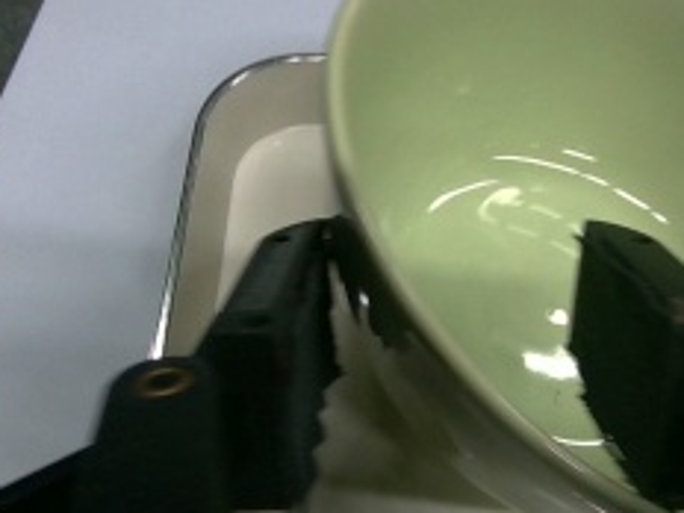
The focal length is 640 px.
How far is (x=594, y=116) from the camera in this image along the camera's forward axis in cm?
14.6

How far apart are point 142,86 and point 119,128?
15mm

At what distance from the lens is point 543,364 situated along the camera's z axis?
0.13 metres

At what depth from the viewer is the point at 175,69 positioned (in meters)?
0.17

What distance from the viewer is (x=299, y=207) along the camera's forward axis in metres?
0.16

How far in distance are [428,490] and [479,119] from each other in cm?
7.9

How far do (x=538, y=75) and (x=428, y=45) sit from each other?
0.04 m

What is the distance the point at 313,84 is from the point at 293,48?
0.099 ft

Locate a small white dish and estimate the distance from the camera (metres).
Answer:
[257,178], 0.158 metres

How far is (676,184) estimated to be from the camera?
0.15 m

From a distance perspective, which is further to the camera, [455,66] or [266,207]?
[266,207]

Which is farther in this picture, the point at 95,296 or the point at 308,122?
the point at 308,122

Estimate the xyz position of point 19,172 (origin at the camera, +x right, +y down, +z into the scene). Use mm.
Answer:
(-72, -19, 149)

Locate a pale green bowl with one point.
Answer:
[655,89]

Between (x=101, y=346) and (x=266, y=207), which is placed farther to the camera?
(x=266, y=207)

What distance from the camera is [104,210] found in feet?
0.49

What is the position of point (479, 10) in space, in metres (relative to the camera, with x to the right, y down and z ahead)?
(0.028, -0.051, 0.130)

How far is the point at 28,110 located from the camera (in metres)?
0.16

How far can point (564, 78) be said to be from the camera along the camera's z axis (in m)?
0.14
